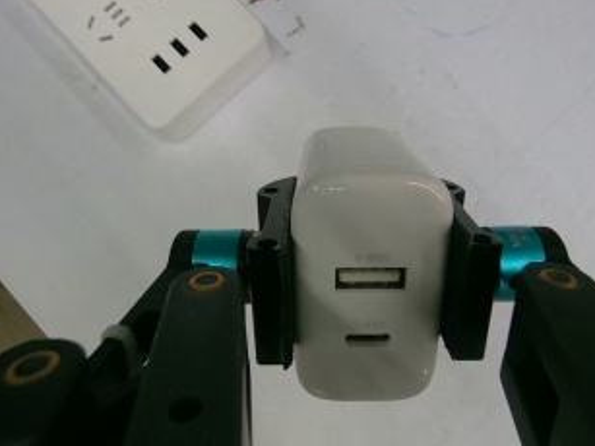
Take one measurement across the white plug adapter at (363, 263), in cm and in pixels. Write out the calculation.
True size ≈ 3.1 cm
Endpoints: (297, 263), (444, 263)
Size in pixels = 444 − 297 = 147 px
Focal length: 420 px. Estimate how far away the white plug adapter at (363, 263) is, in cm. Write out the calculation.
Depth = focal length × true size / size in pixels = 420 × 3.1 / 147 = 8.9 cm
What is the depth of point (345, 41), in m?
0.27
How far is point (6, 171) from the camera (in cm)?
26.0
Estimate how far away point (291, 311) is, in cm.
9.3
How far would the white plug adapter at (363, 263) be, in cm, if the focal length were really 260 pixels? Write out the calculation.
Depth = focal length × true size / size in pixels = 260 × 3.1 / 147 = 5.5 cm
